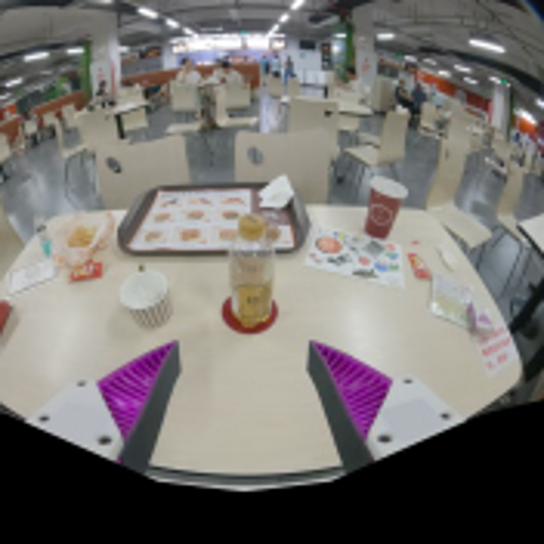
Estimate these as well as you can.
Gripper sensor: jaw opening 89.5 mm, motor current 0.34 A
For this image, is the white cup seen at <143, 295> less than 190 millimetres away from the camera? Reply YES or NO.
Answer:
NO
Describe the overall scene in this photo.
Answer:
A two-fingered gripper with purple pads reaches over a pale table in a large cafeteria-style dining area. On the table are a tray, a bottle, cups, papers and small packets. Behind it are many pale chairs and tables, with a few people in the background.
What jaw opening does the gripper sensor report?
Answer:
89.5 mm
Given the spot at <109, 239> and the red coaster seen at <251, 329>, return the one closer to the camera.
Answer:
The red coaster seen at <251, 329> is closest.
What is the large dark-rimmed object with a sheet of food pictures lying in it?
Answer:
A serving tray
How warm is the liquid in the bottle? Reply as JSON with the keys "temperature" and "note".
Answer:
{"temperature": null, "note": "The liquid's temperature can't be told from a photo."}
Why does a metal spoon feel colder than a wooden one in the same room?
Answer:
Metal conducts heat away from your hand faster than wood does.
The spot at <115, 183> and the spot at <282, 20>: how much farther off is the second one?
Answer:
Around 4194 millimetres, I think.
